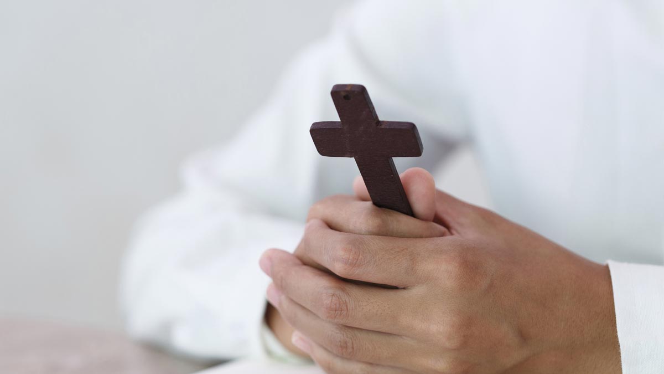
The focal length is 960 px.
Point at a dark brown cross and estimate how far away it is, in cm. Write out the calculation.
Pixel: (369, 144)
Edge pixels: (332, 87), (411, 215)
Span in pixels = √((411 - 332)² + (215 - 87)²) = 150 px
Physical span ≈ 7.0 cm
Depth = focal length · physical span / span in pixels = 960 · 7.0 / 150 = 44.8 cm
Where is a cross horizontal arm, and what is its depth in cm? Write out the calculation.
Pixel: (366, 139)
Edge pixels: (312, 138), (421, 141)
Span in pixels = √((421 - 312)² + (141 - 138)²) = 109 px
Physical span ≈ 5.1 cm
Depth = focal length · physical span / span in pixels = 960 · 5.1 / 109 = 44.9 cm
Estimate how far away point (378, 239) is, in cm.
47.1
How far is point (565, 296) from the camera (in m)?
0.476
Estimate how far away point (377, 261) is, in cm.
46.5
